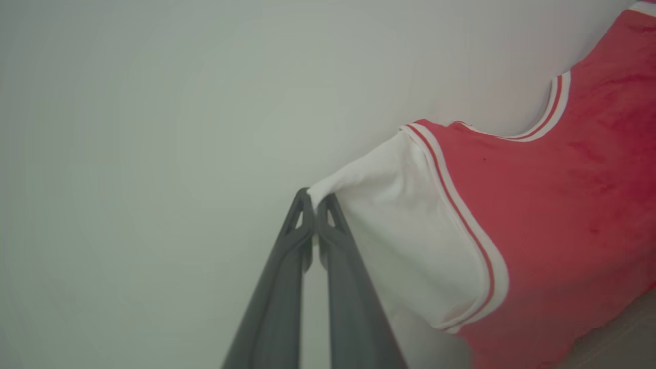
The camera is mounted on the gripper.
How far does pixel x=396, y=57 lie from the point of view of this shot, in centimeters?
It's about 21.4 centimeters away.

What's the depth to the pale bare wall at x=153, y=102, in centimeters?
It's roughly 20.1 centimeters from the lens.

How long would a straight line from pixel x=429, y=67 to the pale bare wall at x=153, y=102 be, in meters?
roughly 0.235 meters

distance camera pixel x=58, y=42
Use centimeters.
The depth is 18.0 centimeters.

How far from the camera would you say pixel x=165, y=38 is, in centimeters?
18.9 centimeters from the camera.

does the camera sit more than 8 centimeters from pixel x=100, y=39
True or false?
True.

